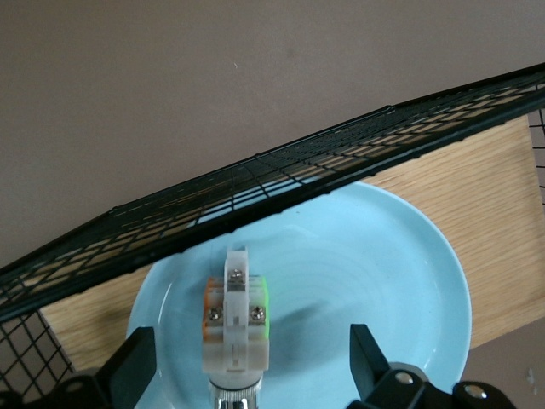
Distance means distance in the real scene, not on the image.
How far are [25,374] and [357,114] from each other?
0.429 meters

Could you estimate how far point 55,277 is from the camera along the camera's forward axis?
0.353 feet

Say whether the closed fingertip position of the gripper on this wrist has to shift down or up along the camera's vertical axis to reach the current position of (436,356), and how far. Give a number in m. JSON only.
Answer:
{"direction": "down", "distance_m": 0.026}

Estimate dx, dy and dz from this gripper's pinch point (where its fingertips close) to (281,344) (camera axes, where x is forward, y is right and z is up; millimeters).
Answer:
(25, 14, -16)

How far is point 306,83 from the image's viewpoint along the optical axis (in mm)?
322

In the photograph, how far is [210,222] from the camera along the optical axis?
0.085 metres

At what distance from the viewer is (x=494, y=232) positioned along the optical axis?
200 millimetres

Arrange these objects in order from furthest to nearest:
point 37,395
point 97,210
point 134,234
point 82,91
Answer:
1. point 37,395
2. point 97,210
3. point 82,91
4. point 134,234

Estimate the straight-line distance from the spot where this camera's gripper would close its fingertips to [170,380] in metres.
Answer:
0.056

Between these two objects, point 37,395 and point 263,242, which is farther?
point 37,395

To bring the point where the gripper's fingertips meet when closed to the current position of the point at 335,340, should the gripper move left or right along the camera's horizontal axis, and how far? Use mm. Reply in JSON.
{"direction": "right", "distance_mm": 46}

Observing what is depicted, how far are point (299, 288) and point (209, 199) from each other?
72 millimetres

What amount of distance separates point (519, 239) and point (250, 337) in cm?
17.7

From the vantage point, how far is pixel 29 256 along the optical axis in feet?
1.024

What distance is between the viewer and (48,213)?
310 mm

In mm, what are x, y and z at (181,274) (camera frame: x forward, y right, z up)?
(169, -48, -34)

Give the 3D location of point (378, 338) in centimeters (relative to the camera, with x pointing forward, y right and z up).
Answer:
(19.6, 6.2, -7.8)

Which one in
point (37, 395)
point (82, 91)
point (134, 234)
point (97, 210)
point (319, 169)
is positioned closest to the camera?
point (319, 169)

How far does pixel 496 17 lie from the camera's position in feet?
1.108

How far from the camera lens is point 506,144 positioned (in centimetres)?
19.0

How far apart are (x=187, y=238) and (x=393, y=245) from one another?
0.449 ft

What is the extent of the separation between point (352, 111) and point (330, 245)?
0.649ft

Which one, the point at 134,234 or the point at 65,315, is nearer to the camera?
the point at 134,234

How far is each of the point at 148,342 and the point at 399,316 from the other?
5.50 inches

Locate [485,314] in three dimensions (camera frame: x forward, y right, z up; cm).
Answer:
(21.1, 13.6, -6.9)

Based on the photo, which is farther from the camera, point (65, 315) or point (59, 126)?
point (59, 126)

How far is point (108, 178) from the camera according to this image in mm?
312
